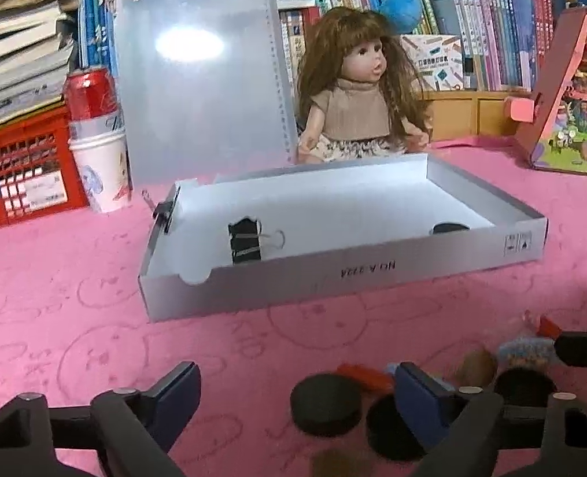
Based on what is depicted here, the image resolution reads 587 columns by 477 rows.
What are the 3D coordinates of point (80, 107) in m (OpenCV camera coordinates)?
(-0.251, -0.158, 0.452)

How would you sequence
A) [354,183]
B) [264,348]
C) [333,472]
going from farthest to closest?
[354,183] → [264,348] → [333,472]

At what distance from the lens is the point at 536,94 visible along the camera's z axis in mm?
556

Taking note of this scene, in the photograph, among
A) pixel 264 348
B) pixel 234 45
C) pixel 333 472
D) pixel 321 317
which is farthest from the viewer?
pixel 234 45

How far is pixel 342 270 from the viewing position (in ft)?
0.912

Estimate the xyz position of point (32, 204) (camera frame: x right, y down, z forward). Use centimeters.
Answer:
(-36.9, -5.3, 53.1)

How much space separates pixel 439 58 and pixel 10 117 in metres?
0.648

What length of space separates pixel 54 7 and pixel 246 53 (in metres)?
0.275

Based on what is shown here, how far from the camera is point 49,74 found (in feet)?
1.549

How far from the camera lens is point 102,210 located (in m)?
0.516

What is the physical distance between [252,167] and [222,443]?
417 millimetres

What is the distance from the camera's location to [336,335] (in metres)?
0.249

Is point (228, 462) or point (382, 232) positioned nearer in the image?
point (228, 462)

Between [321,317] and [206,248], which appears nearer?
[321,317]

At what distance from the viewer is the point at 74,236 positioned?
0.445 metres

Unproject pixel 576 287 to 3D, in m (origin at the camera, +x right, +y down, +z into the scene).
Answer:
(0.208, 0.033, 0.268)

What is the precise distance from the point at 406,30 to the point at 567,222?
0.410 metres

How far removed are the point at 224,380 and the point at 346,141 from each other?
429mm

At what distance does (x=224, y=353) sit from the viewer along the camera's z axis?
241 millimetres

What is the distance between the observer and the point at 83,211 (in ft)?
1.722

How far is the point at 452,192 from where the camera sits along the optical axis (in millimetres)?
446

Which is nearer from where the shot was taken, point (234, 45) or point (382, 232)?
point (382, 232)

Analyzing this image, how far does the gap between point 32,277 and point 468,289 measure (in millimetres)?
378
